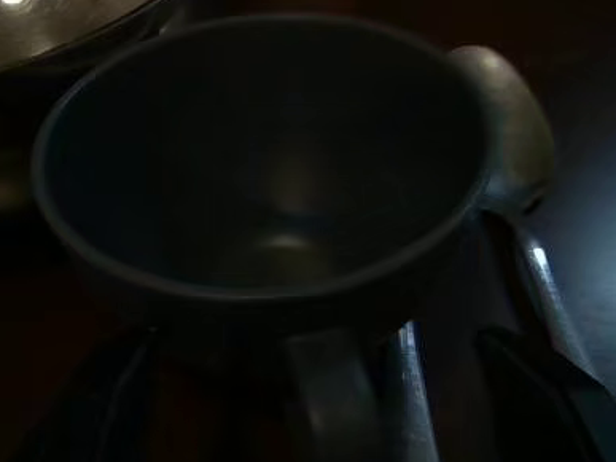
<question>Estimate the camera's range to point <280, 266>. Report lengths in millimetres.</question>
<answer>189</answer>
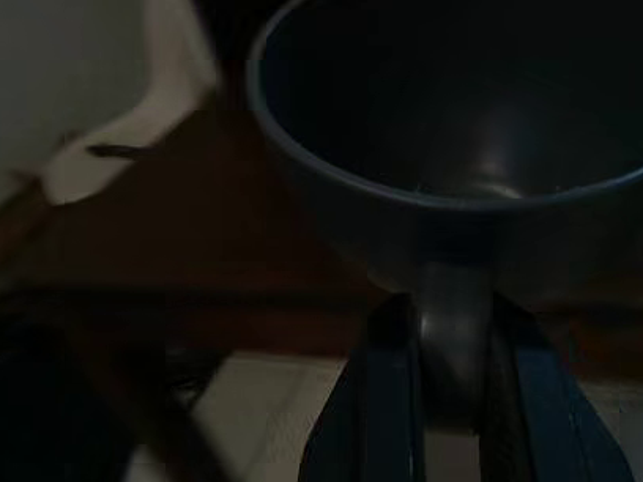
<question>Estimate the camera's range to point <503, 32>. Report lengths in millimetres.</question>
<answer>161</answer>
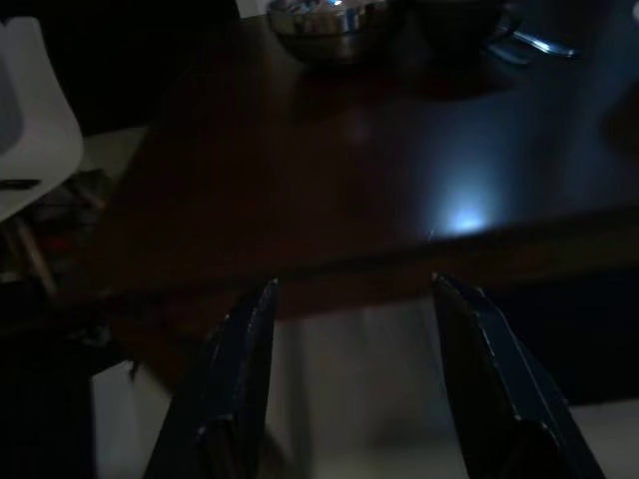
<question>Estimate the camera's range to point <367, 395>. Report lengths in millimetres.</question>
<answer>846</answer>
